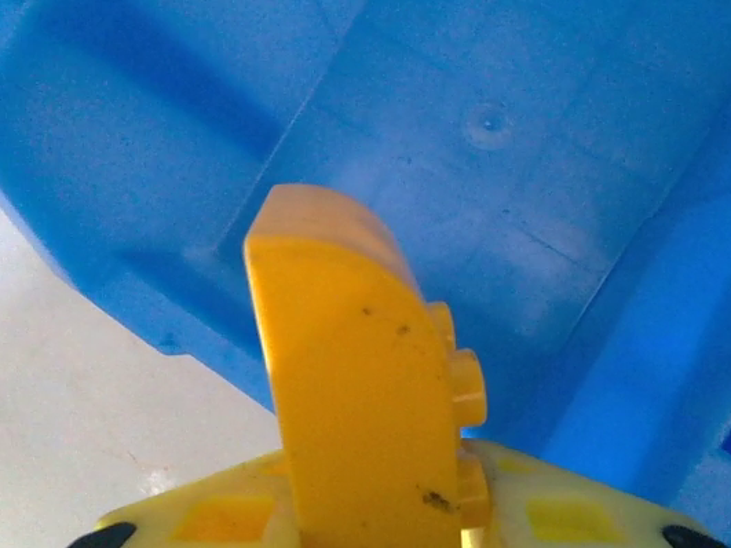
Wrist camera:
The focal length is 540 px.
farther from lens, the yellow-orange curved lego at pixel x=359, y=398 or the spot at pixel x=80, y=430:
spot at pixel x=80, y=430
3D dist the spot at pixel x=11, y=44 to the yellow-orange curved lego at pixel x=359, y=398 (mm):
91
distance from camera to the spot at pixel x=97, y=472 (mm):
216
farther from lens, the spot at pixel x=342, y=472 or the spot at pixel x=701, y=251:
spot at pixel x=701, y=251
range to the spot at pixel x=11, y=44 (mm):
100
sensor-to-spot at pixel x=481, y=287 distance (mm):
186
